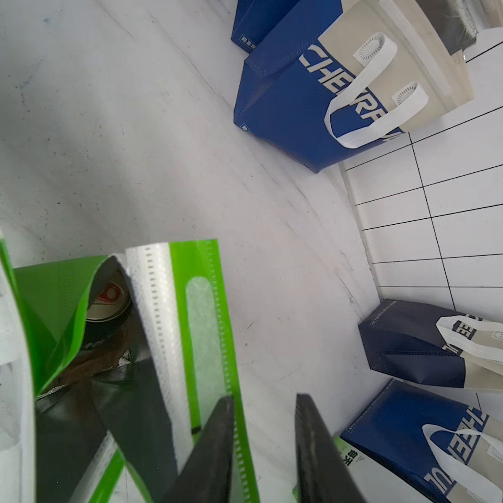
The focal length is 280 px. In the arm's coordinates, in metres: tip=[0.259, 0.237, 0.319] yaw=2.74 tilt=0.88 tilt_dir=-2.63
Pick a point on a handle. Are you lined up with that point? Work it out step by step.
Handle: pixel (356, 138)
Going straight down, the gripper lands at: (115, 337)
Error right in the picture ≈ 0.266 m
Error up in the picture ≈ 0.263 m
Picture right, in the arm's axes = (cos(yaw), sin(yaw)) = (cos(2.74), sin(2.74)) = (-0.920, 0.391)
Picture up, in the arm's axes = (-sin(yaw), cos(yaw)) = (-0.391, -0.920)
Move = error right × picture right + error up × picture up = 0.266 × (-0.920, 0.391) + 0.263 × (-0.391, -0.920) = (-0.348, -0.138) m
New position = tip + move = (0.259, 0.237) + (-0.348, -0.138) = (-0.089, 0.099) m
Length of the move = √((-0.348)² + (-0.138)²) = 0.374 m
Lined up (within 0.02 m)? 0.374 ≥ 0.02, so no
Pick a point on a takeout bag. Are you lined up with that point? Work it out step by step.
Takeout bag: pixel (353, 74)
Going straight down, the gripper lands at: (115, 337)
Error right in the picture ≈ 0.194 m
Error up in the picture ≈ 0.291 m
Picture right, in the arm's axes = (cos(yaw), sin(yaw)) = (cos(2.74), sin(2.74)) = (-0.920, 0.391)
Picture up, in the arm's axes = (-sin(yaw), cos(yaw)) = (-0.391, -0.920)
Move = error right × picture right + error up × picture up = 0.194 × (-0.920, 0.391) + 0.291 × (-0.391, -0.920) = (-0.292, -0.192) m
New position = tip + move = (0.259, 0.237) + (-0.292, -0.192) = (-0.033, 0.045) m
Length of the move = √((-0.292)² + (-0.192)²) = 0.349 m
Lined up (within 0.02 m)? 0.349 ≥ 0.02, so no
